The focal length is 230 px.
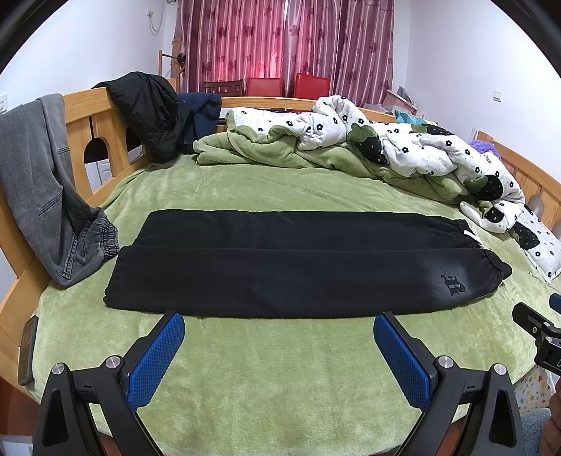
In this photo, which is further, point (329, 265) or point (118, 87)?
point (118, 87)

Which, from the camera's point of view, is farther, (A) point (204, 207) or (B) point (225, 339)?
(A) point (204, 207)

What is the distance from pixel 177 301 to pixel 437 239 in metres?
0.630

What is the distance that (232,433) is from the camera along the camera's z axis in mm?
177

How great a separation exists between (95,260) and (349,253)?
0.527m

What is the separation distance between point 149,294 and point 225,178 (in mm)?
520

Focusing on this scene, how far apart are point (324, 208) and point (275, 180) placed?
22.0 cm

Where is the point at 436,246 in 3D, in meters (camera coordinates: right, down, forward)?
(0.405, 0.039, 0.491)

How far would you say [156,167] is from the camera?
2.754 ft

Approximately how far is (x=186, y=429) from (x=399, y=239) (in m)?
0.565

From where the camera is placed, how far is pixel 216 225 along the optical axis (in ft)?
1.663

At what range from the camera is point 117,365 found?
5.7 centimetres

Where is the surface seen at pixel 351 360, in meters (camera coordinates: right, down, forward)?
(0.100, 0.182, 0.269)

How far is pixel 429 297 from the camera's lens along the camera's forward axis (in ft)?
1.155

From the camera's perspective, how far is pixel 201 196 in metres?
0.646

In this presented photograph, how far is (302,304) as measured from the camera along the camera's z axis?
34.2cm

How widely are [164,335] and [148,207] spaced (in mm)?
599

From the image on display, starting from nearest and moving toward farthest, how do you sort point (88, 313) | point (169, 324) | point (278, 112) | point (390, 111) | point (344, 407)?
point (169, 324)
point (344, 407)
point (88, 313)
point (278, 112)
point (390, 111)

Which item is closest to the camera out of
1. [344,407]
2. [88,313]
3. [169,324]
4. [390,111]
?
[169,324]

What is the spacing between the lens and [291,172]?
83.2cm

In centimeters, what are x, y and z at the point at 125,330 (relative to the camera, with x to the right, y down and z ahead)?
(-24.3, 15.4, 26.9)

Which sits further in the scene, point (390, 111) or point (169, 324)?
point (390, 111)

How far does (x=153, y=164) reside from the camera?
0.870 meters
